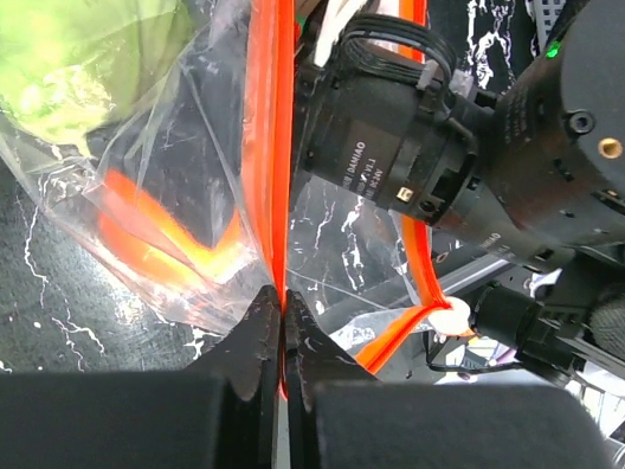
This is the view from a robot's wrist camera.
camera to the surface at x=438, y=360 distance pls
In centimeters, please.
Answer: Estimated at 53.2 centimeters.
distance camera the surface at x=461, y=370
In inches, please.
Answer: Roughly 22.0 inches.
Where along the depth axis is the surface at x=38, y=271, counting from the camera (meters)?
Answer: The surface at x=38, y=271 sits about 0.268 meters away.
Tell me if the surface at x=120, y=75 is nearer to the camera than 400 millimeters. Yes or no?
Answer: yes
